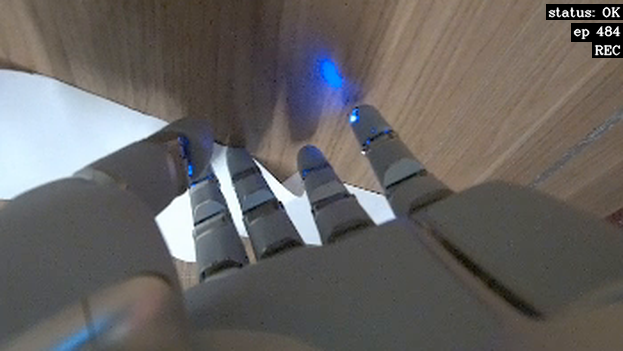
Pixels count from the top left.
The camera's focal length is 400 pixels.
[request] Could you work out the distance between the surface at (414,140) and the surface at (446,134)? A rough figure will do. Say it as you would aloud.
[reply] Two centimetres.
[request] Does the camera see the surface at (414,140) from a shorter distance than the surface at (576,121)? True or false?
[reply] True.
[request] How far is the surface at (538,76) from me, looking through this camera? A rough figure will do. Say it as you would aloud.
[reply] Twenty-six centimetres.
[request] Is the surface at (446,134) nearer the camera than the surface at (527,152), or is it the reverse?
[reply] The surface at (446,134).
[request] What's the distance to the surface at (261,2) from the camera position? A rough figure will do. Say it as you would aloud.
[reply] Fourteen centimetres.
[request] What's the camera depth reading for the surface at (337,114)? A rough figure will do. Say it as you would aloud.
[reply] Twenty-one centimetres.
